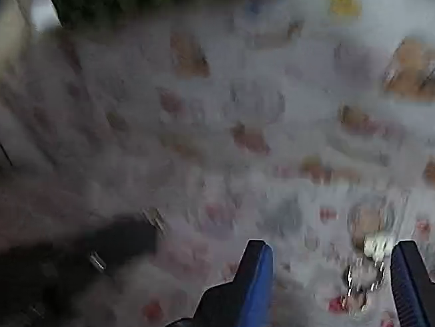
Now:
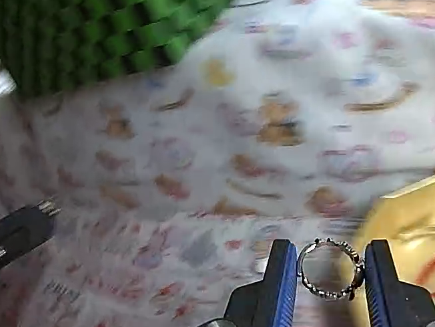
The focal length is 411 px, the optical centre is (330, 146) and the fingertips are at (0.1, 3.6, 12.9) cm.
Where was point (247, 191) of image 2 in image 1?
[350, 152]
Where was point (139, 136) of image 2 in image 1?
[217, 76]
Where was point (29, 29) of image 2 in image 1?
out of view
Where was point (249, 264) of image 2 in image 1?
[346, 240]
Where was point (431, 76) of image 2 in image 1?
out of view
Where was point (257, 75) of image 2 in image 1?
[394, 12]
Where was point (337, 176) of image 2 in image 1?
out of view
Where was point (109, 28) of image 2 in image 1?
out of view
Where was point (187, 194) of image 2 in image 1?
[269, 150]
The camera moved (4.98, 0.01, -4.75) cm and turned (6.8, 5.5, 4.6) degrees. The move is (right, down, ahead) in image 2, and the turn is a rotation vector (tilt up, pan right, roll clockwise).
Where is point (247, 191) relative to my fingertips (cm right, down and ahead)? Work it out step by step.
Match in image 1: (350, 152)
Lens distortion: small
Corrected for the turn = (350, 152) rotated by (-6.8, -5.5, -4.6) degrees = (313, 201)
Parallax in x = 313 − 247 = 66 px
Pixels from centre = 313 − 330 = -17 px
Depth = (focal length × move right − pixels from centre × move ahead) / parallax = (411 × 4.98 − (-17) × (-4.75)) / 66 = (2046.78 − 80.75) / 66 = 1966.03 / 66 = 29.8 cm
Right of the camera ≈ -6.1 cm
Down from the camera ≈ 3.4 cm
From the fingertips = (right, down, depth) − fingertips = (-6.1, 3.4, 29.8) − (0.1, 3.6, 12.9) = (-6.2, -0.2, 16.9) cm
Between the fingers? no
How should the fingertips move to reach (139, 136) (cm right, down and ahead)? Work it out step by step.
Match in image 1: (217, 76)
Lens distortion: too large to triangulate
Depth by eye ≈ 28.3 cm
Right of the camera ≈ -14.2 cm
Down from the camera ≈ -0.7 cm
From the fingertips = (right, down, depth) − fingertips = (-14.2, -0.7, 28.3) − (0.1, 3.6, 12.9) = (-14.3, -4.3, 15.4) cm
Between the fingers? no
